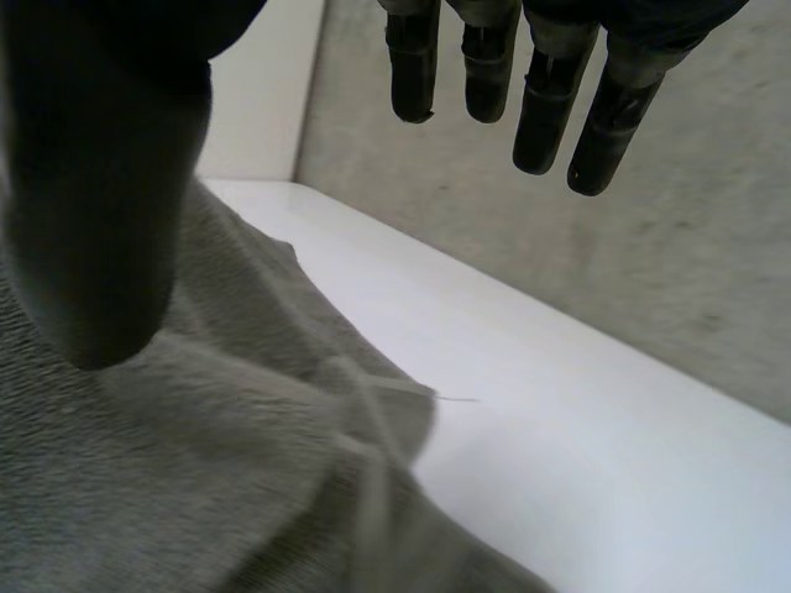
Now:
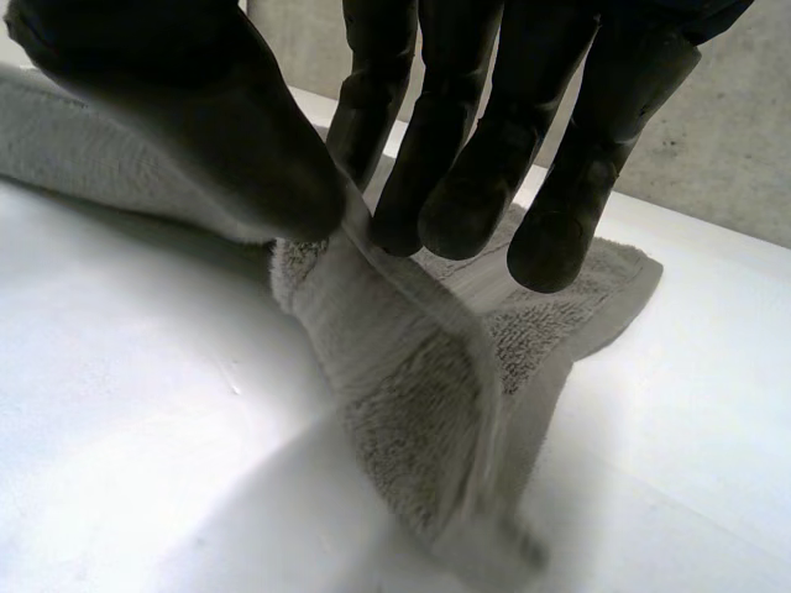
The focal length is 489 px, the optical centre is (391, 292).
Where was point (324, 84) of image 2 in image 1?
[365, 201]
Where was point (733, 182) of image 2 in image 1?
[778, 369]
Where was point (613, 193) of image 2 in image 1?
[646, 359]
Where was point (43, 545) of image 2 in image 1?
out of view
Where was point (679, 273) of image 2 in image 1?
[710, 501]
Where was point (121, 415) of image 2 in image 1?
out of view
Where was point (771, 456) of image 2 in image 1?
out of view
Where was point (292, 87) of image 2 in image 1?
[335, 199]
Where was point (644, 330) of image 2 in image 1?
out of view
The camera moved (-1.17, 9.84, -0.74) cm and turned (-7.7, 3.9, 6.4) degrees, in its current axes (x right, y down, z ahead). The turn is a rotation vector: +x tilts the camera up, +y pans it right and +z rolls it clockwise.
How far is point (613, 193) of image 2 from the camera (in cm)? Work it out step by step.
In image 1: (646, 359)
Lens distortion: small
Without the rotation = (646, 359) rotated by (7.7, -3.9, -6.4) degrees = (606, 266)
Parallax in y = 266 - 193 = 73 px
Pixels from centre = 266 - 292 = -26 px
Depth = (focal length * move down - pixels from centre * move ahead) / parallax = (489 * 9.84 - (-26) * (-0.74)) / 73 = (4811.76 - 19.24) / 73 = 4792.52 / 73 = 65.7 cm
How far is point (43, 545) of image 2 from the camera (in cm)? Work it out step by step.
In image 1: out of view, so can't triangulate
Estimated depth ~ 12.5 cm
